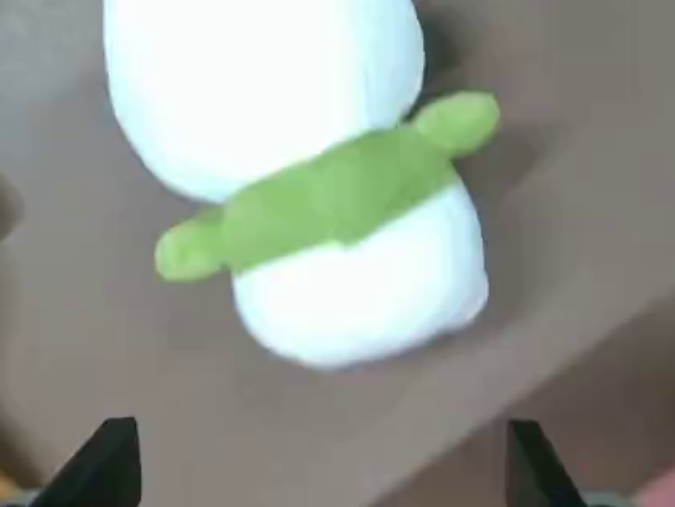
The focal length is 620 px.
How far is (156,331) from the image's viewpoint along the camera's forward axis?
0.345m

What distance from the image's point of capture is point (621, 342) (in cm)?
32.9

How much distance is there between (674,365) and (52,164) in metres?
0.350

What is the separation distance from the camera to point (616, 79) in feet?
1.008

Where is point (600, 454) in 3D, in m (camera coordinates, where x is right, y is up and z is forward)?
(0.143, -0.109, 0.339)

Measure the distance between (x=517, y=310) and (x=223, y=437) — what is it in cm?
17.5

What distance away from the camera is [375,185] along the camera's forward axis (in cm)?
23.6

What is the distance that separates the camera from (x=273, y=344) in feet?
0.905

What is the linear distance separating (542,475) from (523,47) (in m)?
0.249

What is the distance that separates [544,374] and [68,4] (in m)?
0.319

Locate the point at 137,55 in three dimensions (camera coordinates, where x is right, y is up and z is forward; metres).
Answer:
(-0.079, 0.078, 0.243)

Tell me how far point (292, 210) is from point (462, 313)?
3.37 inches

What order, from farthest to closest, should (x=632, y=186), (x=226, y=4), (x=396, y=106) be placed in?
(x=632, y=186), (x=396, y=106), (x=226, y=4)

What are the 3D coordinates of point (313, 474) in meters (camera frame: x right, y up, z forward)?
(-0.013, -0.121, 0.353)

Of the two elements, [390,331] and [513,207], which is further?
[513,207]

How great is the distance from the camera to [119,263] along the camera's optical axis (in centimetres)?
34.1

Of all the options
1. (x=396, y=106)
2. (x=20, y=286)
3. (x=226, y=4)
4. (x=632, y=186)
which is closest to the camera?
(x=226, y=4)

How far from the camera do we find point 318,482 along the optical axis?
0.353 m

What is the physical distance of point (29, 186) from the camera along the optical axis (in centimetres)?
33.7

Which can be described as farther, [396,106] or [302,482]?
[302,482]

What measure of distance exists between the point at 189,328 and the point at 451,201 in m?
0.169

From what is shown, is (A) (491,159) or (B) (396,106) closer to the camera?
(B) (396,106)

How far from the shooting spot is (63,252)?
34.2 cm
